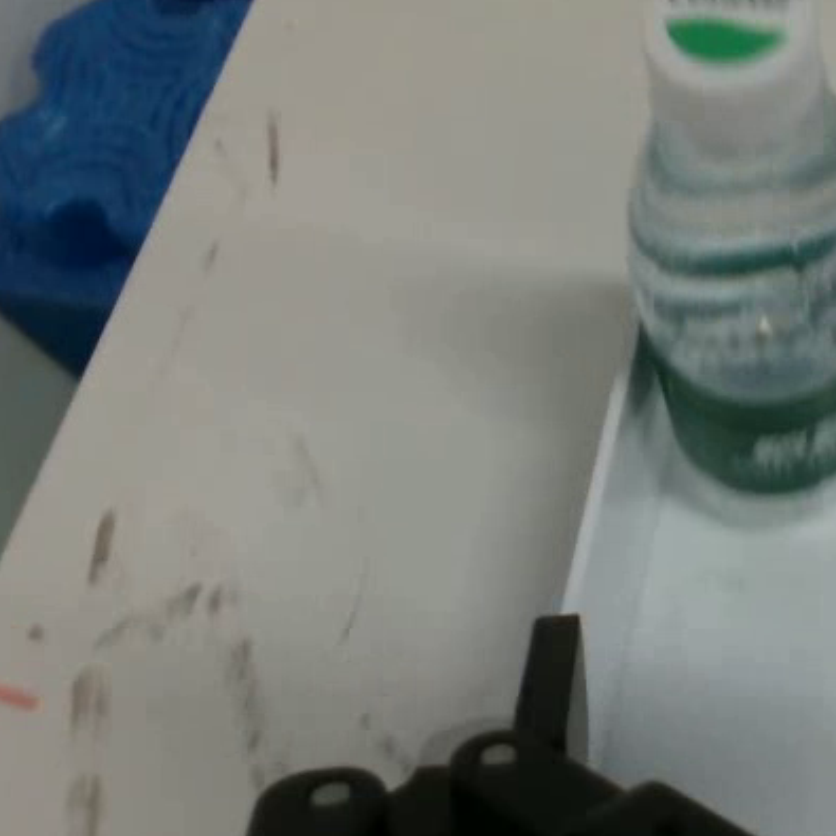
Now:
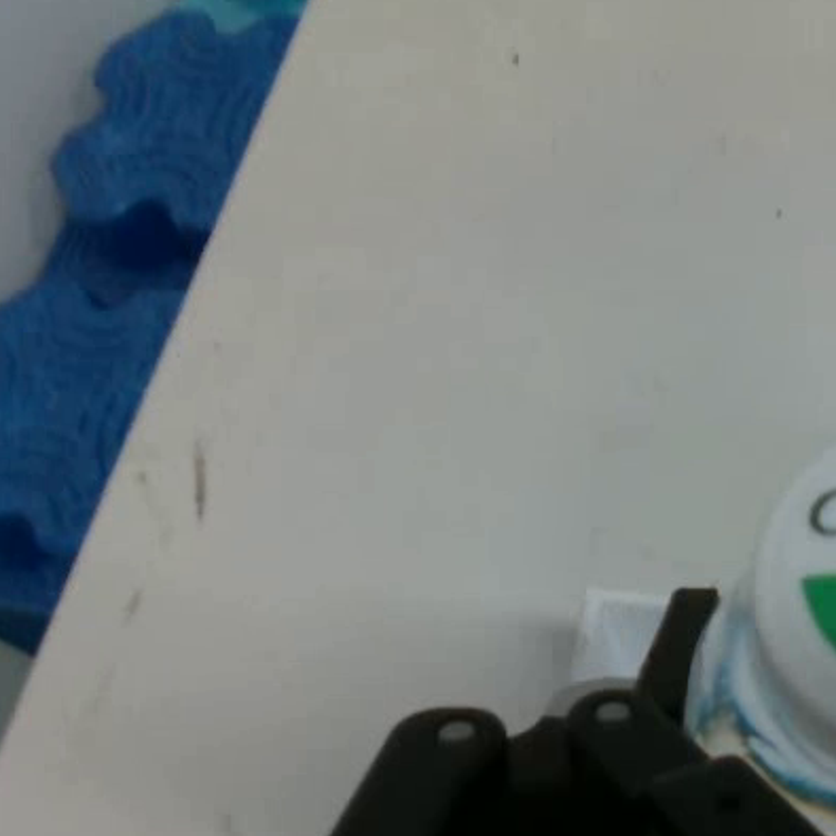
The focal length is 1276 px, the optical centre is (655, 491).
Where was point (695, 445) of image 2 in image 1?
hidden
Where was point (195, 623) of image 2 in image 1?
[269, 274]
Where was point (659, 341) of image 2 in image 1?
hidden
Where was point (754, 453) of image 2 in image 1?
hidden
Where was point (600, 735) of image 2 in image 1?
on the gripper
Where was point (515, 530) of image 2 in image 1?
[575, 199]
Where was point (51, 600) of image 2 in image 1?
[117, 295]
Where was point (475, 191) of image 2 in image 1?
out of view
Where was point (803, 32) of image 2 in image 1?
out of view
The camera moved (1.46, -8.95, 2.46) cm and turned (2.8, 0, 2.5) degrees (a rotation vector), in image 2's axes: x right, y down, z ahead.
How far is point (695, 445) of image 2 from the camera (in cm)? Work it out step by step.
Match in image 1: hidden, so can't triangulate
Estimated depth: about 42.1 cm
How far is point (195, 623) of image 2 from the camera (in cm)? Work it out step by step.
Match in image 1: (269, 274)
Lens distortion: small
Without the rotation = (269, 274) rotated by (-2.8, 0, -2.5) degrees = (264, 355)
Parallax in y = 355 - 623 = -268 px
Pixels from centre = 355 - 491 = -136 px
Depth = (focal length * move down - pixels from centre * move ahead) / parallax = (1276 * (-8.95) - (-136) * 2.46) / (-268) = (-11420.2 - (-334.56)) / (-268) = -11085.64 / (-268) = 41.4 cm
